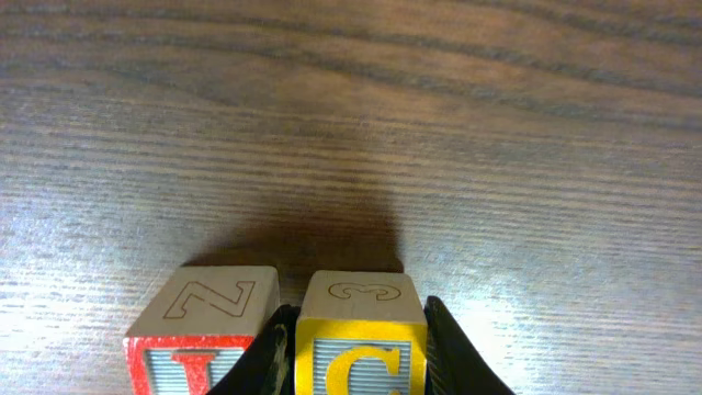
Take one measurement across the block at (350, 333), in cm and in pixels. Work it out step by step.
Physical span ≈ 2.8 cm
Edge pixels: (296, 333), (426, 333)
Span in the image = 426 − 296 = 130 px
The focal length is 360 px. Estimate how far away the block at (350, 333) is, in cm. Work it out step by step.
Distance = focal length × physical span / span in the image = 360 × 2.8 / 130 = 7.8 cm
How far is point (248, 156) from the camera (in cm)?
9.6
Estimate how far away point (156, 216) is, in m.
0.10
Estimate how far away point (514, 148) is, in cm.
9.9
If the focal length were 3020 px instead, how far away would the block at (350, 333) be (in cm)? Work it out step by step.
Distance = focal length × physical span / span in the image = 3020 × 2.8 / 130 = 65.0 cm
